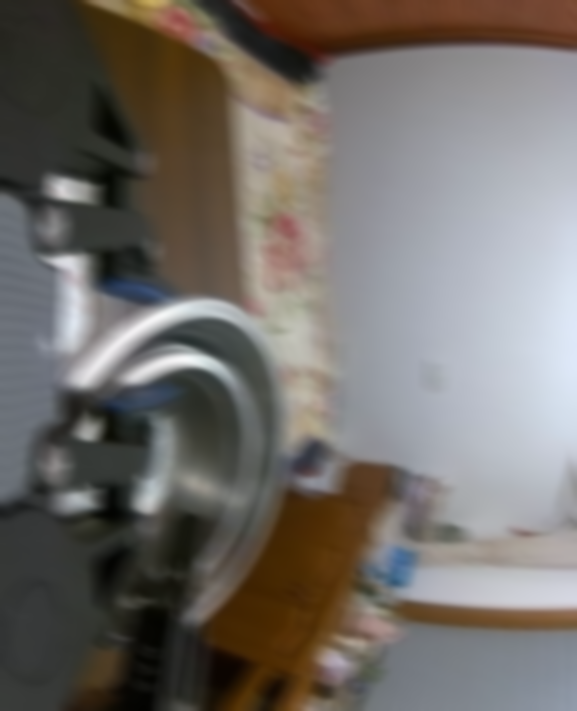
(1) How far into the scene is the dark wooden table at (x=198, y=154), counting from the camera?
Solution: Approx. 39.5cm
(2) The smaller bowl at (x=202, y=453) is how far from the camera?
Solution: Approx. 21.8cm
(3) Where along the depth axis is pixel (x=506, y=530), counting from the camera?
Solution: Approx. 210.1cm
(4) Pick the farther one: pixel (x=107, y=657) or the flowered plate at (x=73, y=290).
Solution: Pixel (x=107, y=657)
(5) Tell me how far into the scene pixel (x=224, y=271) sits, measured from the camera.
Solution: Approx. 46.3cm
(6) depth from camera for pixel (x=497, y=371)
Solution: Approx. 196.0cm
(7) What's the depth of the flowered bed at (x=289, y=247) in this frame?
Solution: Approx. 123.3cm
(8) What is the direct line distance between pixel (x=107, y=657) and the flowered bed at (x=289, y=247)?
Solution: Approx. 115.3cm
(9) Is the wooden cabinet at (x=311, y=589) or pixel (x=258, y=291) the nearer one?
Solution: Pixel (x=258, y=291)
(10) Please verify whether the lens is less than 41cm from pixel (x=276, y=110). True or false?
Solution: False
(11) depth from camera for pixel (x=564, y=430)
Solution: Approx. 185.8cm
